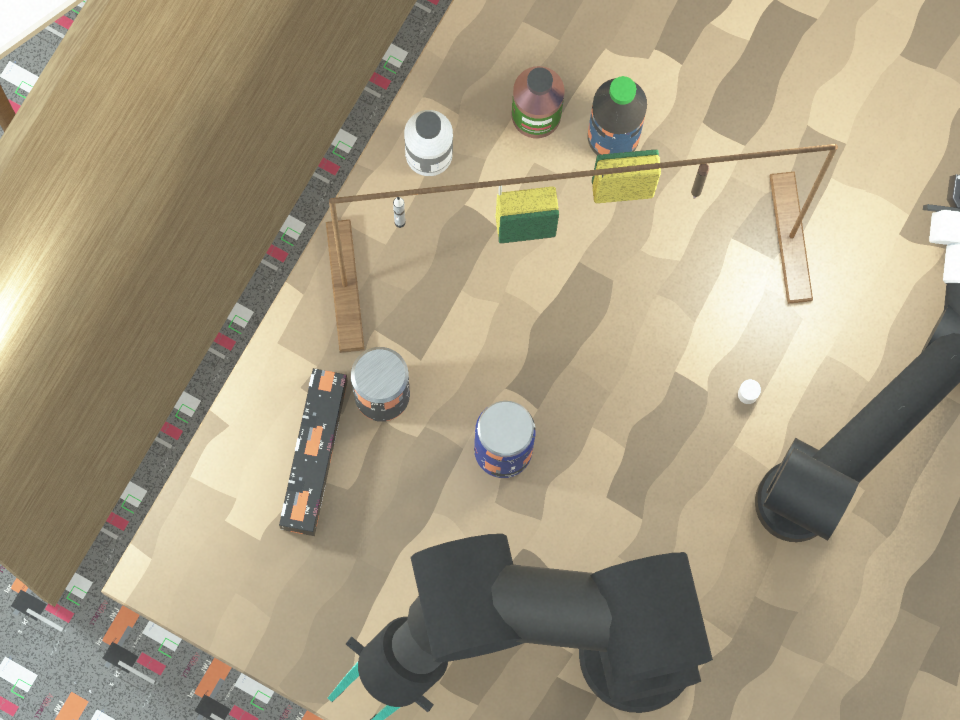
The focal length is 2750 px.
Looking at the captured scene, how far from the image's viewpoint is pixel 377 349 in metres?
3.157

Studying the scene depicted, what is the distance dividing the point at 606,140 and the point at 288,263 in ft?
3.570

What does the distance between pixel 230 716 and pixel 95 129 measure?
4.466 ft

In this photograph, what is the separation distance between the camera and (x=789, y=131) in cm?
334.3

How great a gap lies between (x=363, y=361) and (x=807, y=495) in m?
0.561

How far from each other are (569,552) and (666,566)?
0.451 m

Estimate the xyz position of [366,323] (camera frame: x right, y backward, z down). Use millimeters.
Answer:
(-135, -3288, -44)

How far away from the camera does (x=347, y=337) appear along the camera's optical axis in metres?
3.272

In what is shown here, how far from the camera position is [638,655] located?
2772 mm

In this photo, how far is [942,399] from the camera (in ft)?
10.319

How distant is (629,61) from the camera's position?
11.022 ft

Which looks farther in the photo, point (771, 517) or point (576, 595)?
point (771, 517)

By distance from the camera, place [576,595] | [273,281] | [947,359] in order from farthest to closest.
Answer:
1. [273,281]
2. [947,359]
3. [576,595]

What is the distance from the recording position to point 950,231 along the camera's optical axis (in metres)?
3.211

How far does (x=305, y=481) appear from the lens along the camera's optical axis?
3211 millimetres

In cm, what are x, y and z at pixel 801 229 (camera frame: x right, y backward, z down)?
(38.6, -330.5, -15.7)

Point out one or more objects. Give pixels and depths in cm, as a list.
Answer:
- can [380, 384]: 314.8 cm

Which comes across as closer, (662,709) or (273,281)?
(662,709)
